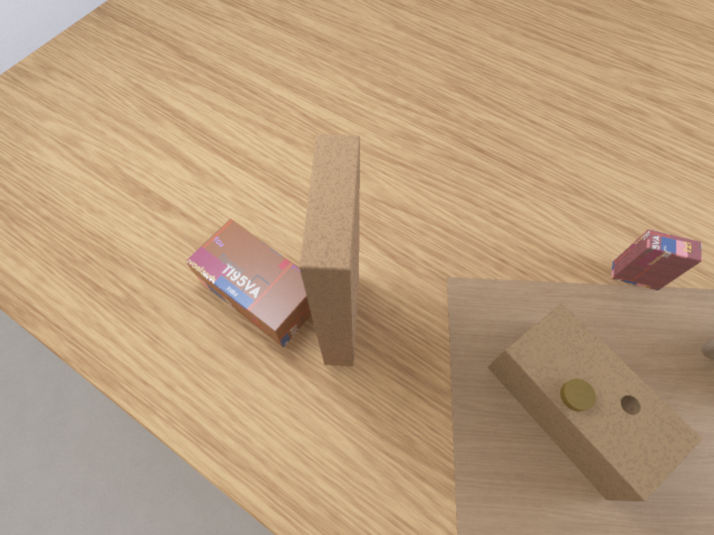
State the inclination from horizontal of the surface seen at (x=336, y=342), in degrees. about 90°
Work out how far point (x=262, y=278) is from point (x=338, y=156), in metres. about 0.18 metres
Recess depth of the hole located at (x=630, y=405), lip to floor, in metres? about 0.01 metres
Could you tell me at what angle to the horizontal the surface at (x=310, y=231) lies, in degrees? about 1°
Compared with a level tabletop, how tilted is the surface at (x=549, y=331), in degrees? about 0°
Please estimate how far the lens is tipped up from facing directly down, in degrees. about 26°
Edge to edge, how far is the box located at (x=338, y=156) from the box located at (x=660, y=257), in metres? about 0.27 metres
